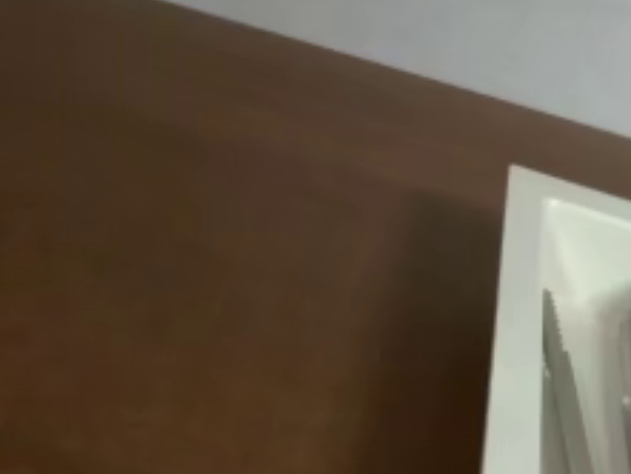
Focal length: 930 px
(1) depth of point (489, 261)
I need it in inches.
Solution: around 17.8 inches
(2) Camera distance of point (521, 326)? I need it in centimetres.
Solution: around 34.0 centimetres
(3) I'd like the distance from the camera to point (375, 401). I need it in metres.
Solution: around 0.359 metres
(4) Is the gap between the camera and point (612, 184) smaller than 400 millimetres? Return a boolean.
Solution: false
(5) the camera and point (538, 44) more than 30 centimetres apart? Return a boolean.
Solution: true
